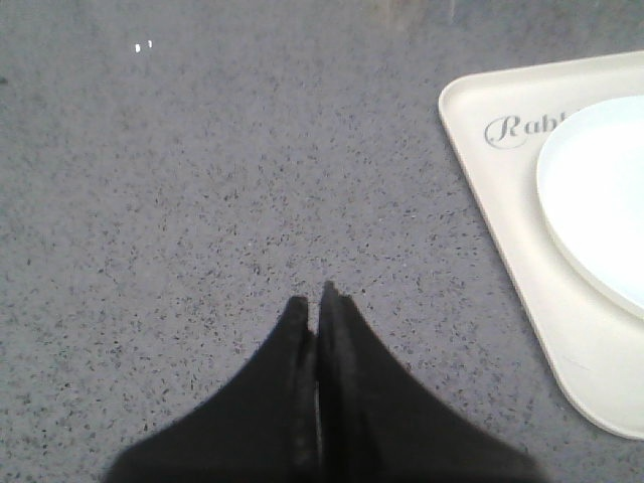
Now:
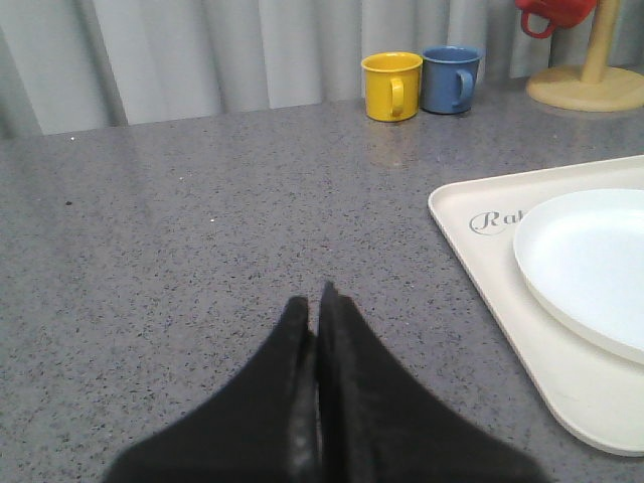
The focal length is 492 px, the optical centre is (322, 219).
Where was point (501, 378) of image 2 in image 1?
[506, 339]
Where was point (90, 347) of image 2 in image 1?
[46, 284]
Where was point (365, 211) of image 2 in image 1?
[362, 109]
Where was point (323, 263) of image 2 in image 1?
[311, 181]
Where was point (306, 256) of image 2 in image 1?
[291, 170]
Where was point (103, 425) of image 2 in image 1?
[68, 382]
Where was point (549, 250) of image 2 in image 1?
[574, 173]
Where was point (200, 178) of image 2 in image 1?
[163, 50]
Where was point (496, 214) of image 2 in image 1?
[516, 120]
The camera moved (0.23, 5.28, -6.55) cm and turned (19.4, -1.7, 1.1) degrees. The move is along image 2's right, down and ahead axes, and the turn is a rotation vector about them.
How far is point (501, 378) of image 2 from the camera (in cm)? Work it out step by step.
Same point in image 1: (506, 339)
Lens distortion: small
Corrected for the turn = (506, 339) rotated by (-19.4, 1.7, -1.1) degrees = (558, 538)
Shift in y = 538 - 378 = 160 px
Pixels from centre = 538 - 219 = 319 px
Depth = (focal length · move down - pixels from centre · move ahead) / shift = (492 · 5.28 - 319 · (-6.55)) / 160 = (2597.76 - (-2089.45)) / 160 = 4687.21 / 160 = 29.3 cm
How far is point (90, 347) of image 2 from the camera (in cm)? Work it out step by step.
Same point in image 1: (46, 284)
Lens distortion: small
Corrected for the turn = (46, 284) rotated by (-19.4, 1.7, -1.1) degrees = (38, 472)
Shift in y = 472 - 347 = 125 px
Pixels from centre = 472 - 219 = 253 px
Depth = (focal length · move down - pixels from centre · move ahead) / shift = (492 · 5.28 - 253 · (-6.55)) / 125 = (2597.76 - (-1657.15)) / 125 = 4254.91 / 125 = 34.0 cm
